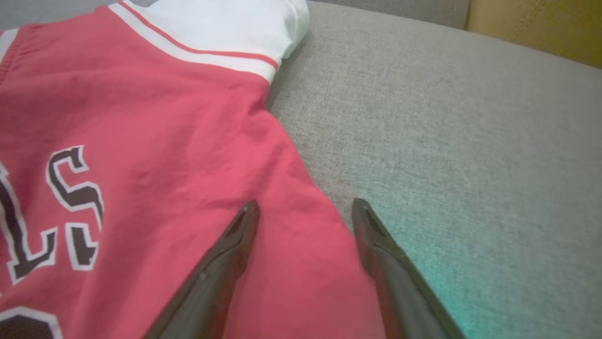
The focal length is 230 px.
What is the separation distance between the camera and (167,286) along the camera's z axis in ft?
0.273

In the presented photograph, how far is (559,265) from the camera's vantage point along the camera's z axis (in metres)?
0.097

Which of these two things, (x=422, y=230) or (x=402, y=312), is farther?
(x=422, y=230)

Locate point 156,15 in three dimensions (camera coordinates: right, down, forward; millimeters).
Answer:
(-98, -117, 152)

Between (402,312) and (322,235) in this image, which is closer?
(402,312)

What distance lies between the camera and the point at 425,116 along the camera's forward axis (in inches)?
5.11

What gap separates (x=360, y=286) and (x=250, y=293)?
1.61 inches

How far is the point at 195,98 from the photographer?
120 millimetres

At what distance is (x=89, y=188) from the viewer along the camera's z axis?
0.099 m

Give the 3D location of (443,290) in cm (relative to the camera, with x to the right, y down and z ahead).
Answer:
(5.7, 4.1, 9.1)

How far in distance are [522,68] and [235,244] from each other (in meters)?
0.228

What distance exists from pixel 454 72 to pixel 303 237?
0.151 metres

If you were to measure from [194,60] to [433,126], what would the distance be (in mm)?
139

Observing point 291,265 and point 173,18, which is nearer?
point 291,265

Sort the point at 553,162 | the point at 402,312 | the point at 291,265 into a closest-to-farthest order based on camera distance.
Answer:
1. the point at 402,312
2. the point at 291,265
3. the point at 553,162

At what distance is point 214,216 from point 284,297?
43 mm

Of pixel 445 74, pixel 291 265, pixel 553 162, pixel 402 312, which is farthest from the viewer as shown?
pixel 445 74

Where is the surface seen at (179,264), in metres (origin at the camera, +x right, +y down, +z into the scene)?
(-0.046, 0.029, 0.087)

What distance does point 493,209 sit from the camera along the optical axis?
10.6 centimetres

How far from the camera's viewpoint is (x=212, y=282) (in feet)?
0.224

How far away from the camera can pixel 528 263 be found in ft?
0.318

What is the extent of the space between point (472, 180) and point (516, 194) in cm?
2.2

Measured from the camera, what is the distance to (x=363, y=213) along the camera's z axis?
9.4cm
